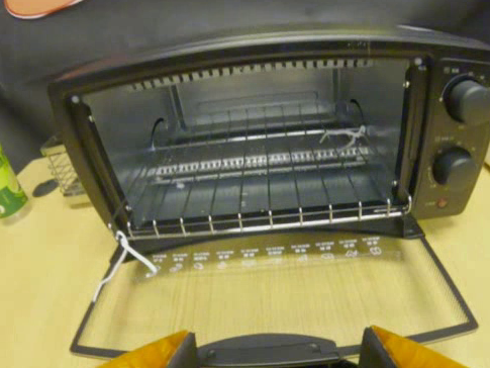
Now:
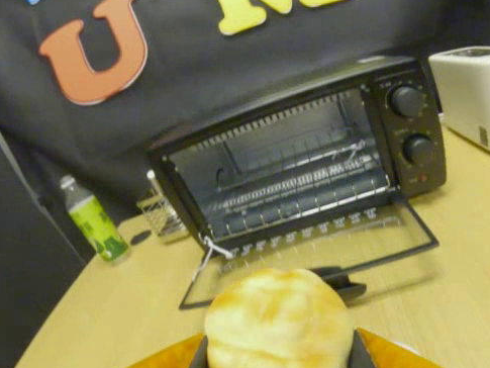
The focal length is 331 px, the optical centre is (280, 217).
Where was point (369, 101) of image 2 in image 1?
[417, 84]
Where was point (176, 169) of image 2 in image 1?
[89, 113]
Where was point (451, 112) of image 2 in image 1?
hidden
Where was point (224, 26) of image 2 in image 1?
out of view
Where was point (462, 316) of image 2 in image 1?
out of view
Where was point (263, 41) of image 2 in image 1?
out of view
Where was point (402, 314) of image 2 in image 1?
out of view
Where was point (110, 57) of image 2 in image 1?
out of view
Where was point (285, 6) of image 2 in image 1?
out of view
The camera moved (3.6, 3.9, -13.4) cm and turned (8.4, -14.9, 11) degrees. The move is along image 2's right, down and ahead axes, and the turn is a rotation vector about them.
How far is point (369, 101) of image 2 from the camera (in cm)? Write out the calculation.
Same point in image 1: (417, 84)
Lens distortion: too large to triangulate
Depth by eye ≈ 32.0 cm
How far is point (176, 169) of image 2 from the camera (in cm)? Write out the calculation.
Same point in image 1: (89, 113)
Lens distortion: too large to triangulate
Depth by eye ≈ 37.6 cm
